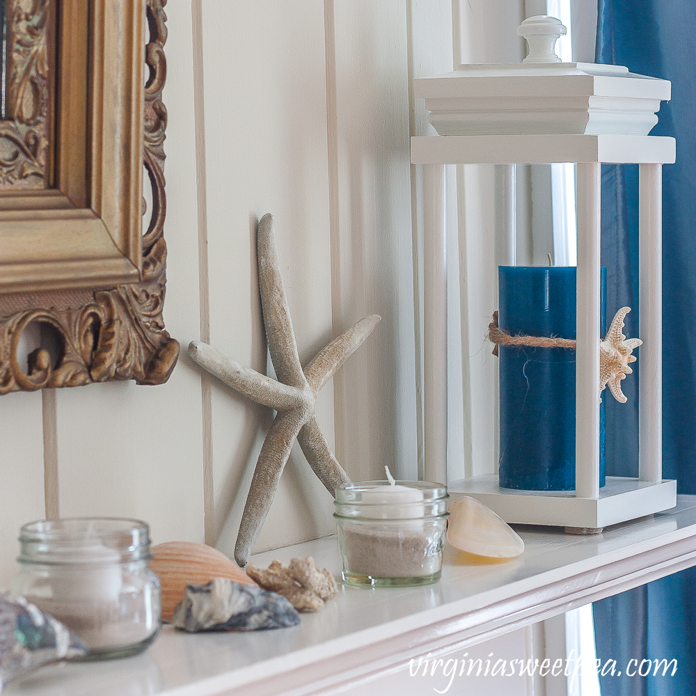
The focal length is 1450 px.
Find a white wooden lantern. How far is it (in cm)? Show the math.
Pixel: (581, 138)
Edges: (532, 19), (581, 527)
Apparent span = √((581 − 532)² + (527 − 19)²) = 510 px
True span ≈ 33.8 cm
Distance = focal length × true span / apparent span = 1450 × 33.8 / 510 = 96.1 cm
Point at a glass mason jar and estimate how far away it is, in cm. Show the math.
Pixel: (92, 581)
Edges: (26, 524), (155, 637)
Apparent span = √((155 − 26)² + (637 − 524)²) = 171 px
True span ≈ 8.4 cm
Distance = focal length × true span / apparent span = 1450 × 8.4 / 171 = 71.2 cm
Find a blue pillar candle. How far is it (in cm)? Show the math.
Pixel: (540, 378)
Edges: (540, 266), (540, 489)
Apparent span = 489 − 266 = 223 px
True span ≈ 15.1 cm
Distance = focal length × true span / apparent span = 1450 × 15.1 / 223 = 98.2 cm
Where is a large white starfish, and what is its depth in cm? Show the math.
Pixel: (283, 392)
Edges: (244, 564), (272, 216)
Apparent span = √((272 − 244)² + (564 − 216)²) = 349 px
True span ≈ 21.9 cm
Distance = focal length × true span / apparent span = 1450 × 21.9 / 349 = 91.0 cm
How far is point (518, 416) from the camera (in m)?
0.987
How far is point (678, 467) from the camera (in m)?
1.093
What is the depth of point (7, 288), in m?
0.758
